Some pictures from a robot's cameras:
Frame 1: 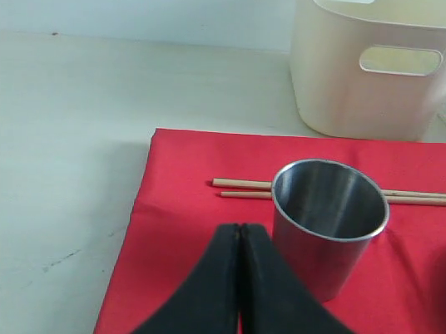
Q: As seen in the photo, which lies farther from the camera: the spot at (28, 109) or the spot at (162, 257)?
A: spot at (28, 109)
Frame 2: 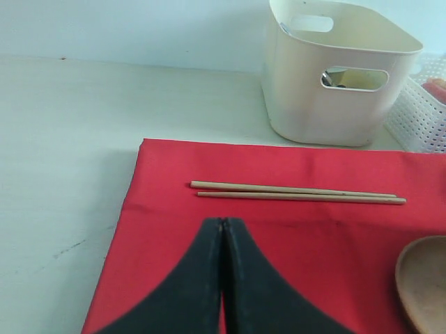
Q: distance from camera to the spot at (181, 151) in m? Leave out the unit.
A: 0.406
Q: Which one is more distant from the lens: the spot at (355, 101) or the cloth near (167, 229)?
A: spot at (355, 101)
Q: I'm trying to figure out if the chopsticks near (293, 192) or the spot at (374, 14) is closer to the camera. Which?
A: chopsticks near (293, 192)
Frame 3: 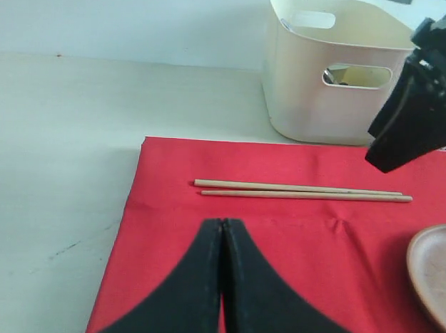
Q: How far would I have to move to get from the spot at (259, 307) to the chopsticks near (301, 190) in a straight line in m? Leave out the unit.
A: 0.325
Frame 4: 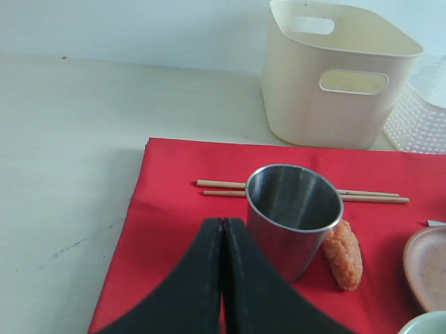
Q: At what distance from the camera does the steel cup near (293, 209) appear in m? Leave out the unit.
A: 0.318
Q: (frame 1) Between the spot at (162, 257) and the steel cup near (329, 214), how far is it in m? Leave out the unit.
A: 0.130
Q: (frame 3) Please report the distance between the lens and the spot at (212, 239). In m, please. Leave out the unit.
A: 0.099
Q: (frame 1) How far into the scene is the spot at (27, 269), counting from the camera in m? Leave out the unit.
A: 0.315
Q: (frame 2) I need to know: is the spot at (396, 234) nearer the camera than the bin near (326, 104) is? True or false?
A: true
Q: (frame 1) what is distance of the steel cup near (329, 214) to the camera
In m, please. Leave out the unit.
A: 0.312
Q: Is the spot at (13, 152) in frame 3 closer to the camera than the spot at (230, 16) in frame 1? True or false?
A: true
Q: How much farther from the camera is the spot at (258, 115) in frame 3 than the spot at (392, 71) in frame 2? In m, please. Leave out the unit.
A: 0.125
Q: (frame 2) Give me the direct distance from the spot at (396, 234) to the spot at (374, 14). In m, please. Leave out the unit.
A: 0.370
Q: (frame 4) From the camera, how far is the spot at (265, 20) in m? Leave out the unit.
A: 0.612
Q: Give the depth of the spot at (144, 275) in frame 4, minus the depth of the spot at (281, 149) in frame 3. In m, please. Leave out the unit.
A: -0.140
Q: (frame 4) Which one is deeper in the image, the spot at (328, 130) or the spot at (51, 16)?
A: spot at (51, 16)
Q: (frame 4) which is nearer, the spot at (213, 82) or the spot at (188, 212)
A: spot at (188, 212)
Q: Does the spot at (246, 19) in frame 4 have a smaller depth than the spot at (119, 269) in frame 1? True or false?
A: false
